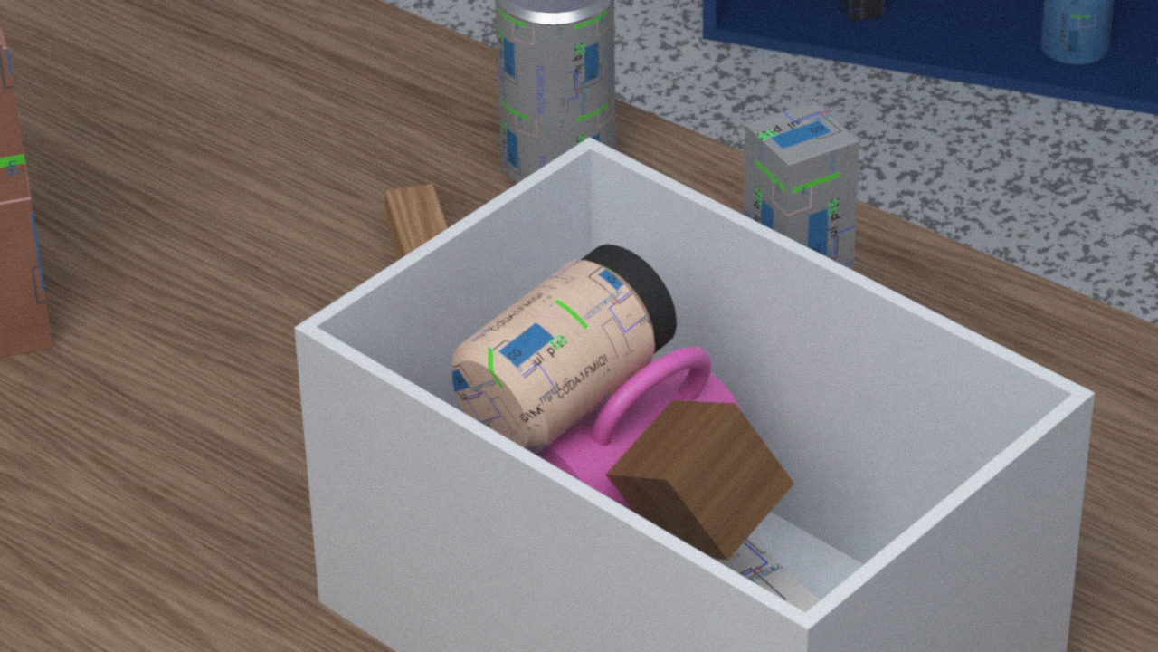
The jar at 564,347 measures 0.2 feet across.
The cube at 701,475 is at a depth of 4.7 feet.
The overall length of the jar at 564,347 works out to 0.4 feet.
